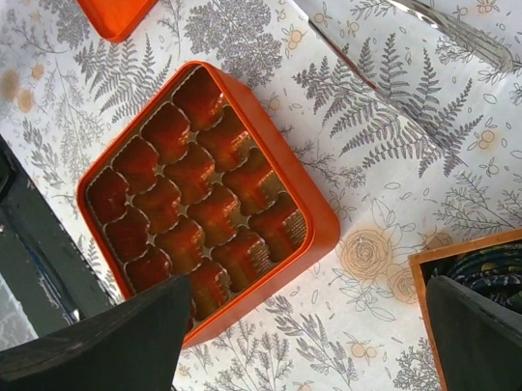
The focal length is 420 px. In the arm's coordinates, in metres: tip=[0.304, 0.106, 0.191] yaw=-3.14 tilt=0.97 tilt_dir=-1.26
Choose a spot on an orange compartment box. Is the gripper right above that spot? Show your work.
Orange compartment box: pixel (205, 208)
Spot straight below the gripper: (409, 263)
Gap right in the picture ≈ -0.157 m
Gap up in the picture ≈ 0.046 m
Picture right, in the arm's axes = (cos(yaw), sin(yaw)) = (cos(-3.14), sin(-3.14)) = (-1.000, -0.002)
Picture up, in the arm's axes = (-sin(yaw), cos(yaw)) = (0.002, -1.000)
Move = gap right × picture right + gap up × picture up = -0.157 × (-1.000, -0.002) + 0.046 × (0.002, -1.000) = (0.157, -0.046) m
Goal = tip + move = (0.304, 0.106) + (0.157, -0.046) = (0.461, 0.060) m
Distance to move = √(0.157² + (-0.046)²) = 0.164 m
Lined up (within 0.02 m)? 0.164 ≥ 0.02, so no
